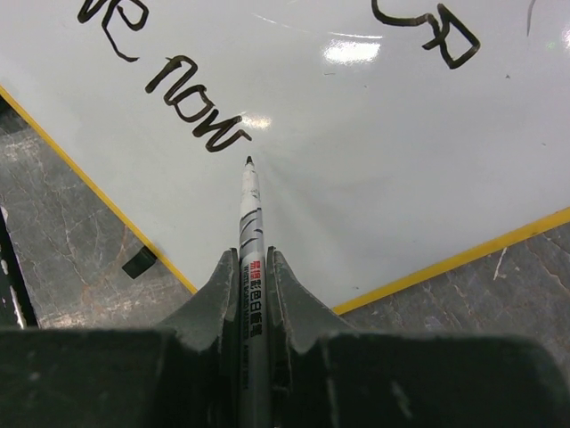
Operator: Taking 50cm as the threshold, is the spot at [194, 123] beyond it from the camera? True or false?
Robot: False.
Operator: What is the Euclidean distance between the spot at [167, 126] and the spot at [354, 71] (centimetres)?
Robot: About 10.6cm.
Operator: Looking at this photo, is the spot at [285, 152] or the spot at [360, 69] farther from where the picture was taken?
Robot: The spot at [285, 152].
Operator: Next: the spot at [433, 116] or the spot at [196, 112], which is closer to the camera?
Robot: The spot at [433, 116].
